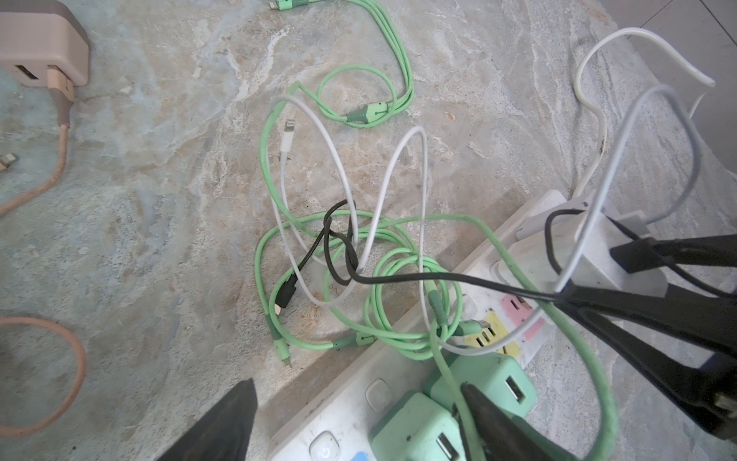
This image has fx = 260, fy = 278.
Operator: How much should the hand move in the plane perpendicular to the gripper's axis to point right at the white power strip at (336,421)? [centimetres] Number only. Use signs: + is right and up.
Robot: -1.1, -6.9
Operator: How far forward is the white power strip at (336,421), measured from the fingertips along where the gripper points? [centimetres] Number only.
Robot: 3.2
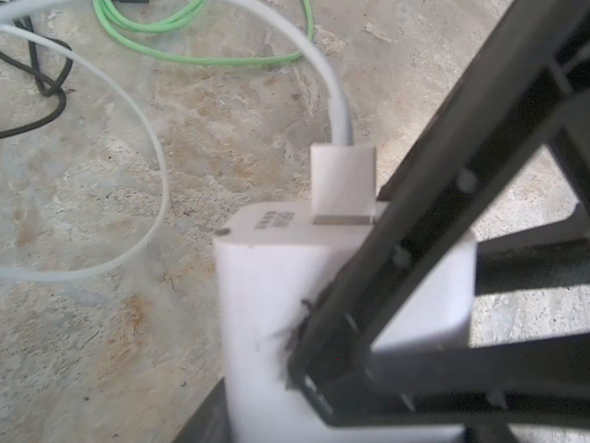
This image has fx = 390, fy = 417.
Operator: How much should the hand move in the plane perpendicular to the gripper's axis to point right at the white charger block at (281,256)? [centimetres] Number only. Use signs: + is right and up.
Robot: -1.0, +4.4
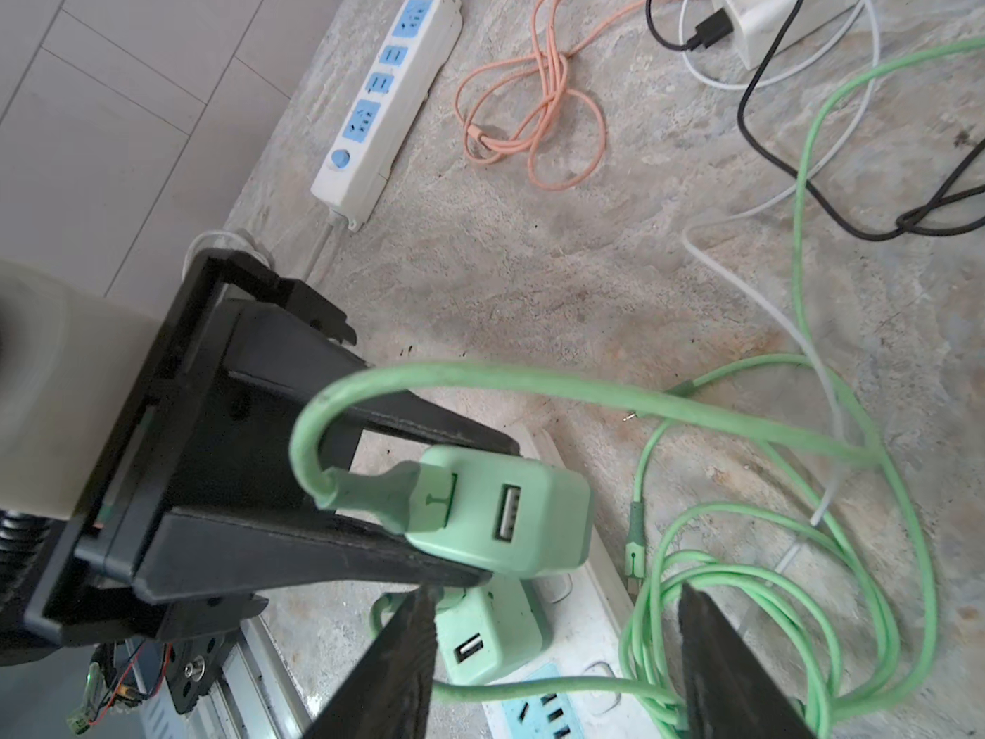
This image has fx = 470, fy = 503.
Operator: How much should the hand move in the plane perpendicular to the gripper's axis to point right at the white power strip at (422,36)? [centimetres] Number only. Count right and up as positive.
Robot: -10.2, +12.6
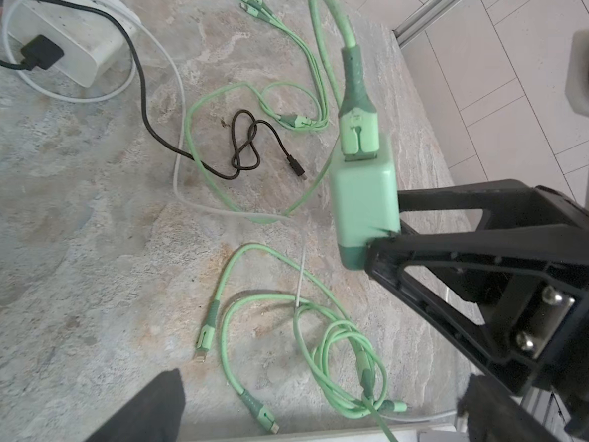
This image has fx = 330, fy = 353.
Operator: How much should the hand move in the plane perpendicular to the gripper's axis to point right at the plug at (40,53)? [centimetres] Number only. Positive means right and up.
Robot: -17.1, +6.9
